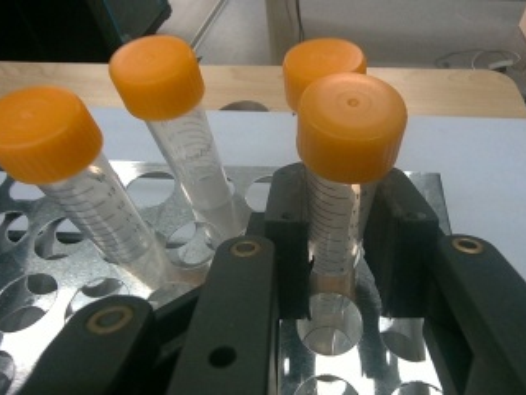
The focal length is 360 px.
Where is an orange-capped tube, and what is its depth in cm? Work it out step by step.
Pixel: (324, 56)
Edge pixels: (284, 84), (356, 44)
Span in the image = √((356 - 284)² + (84 - 44)²) = 82 px
Real span ≈ 2.1 cm
Depth = focal length × real span / span in the image = 360 × 2.1 / 82 = 9.2 cm
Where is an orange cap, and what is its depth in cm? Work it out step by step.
Pixel: (352, 111)
Edge pixels: (352, 74), (352, 183)
Span in the image = 183 - 74 = 109 px
Real span ≈ 1.9 cm
Depth = focal length × real span / span in the image = 360 × 1.9 / 109 = 6.3 cm
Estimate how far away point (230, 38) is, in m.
1.775
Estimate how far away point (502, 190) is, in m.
0.226
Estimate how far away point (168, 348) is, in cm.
6.4
